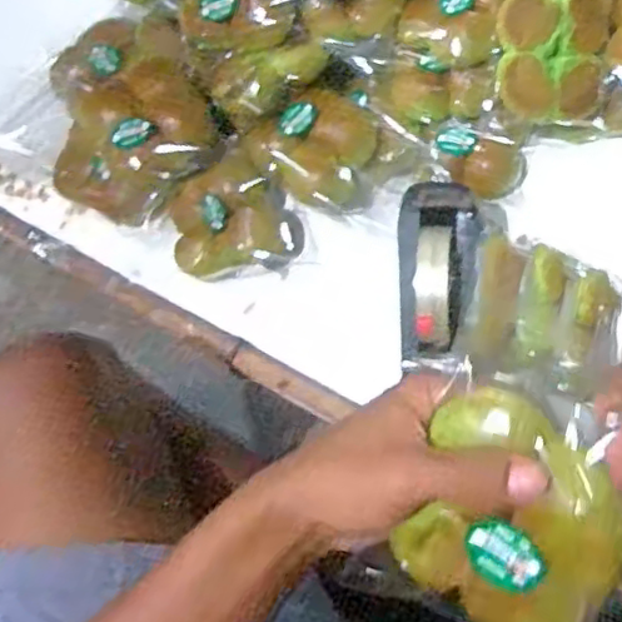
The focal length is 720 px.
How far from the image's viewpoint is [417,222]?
602mm

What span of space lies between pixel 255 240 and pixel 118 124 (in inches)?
6.61

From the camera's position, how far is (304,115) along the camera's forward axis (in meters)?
0.681

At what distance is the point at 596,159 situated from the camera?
675 mm

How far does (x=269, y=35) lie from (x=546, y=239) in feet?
1.114

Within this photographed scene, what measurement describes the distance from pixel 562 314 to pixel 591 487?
0.804ft

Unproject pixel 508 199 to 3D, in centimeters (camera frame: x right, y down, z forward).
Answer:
(19.9, -11.2, 69.6)

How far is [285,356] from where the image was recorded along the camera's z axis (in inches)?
29.34

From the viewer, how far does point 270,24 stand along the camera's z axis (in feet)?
2.195

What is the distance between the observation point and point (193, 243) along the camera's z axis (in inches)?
29.07

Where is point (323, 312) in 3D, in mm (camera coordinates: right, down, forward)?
(17, -4, 750)

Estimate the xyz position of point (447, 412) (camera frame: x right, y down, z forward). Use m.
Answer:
(0.069, 0.048, 0.362)

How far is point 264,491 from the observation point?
380 millimetres

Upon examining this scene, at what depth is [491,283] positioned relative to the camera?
573mm

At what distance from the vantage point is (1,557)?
539 millimetres
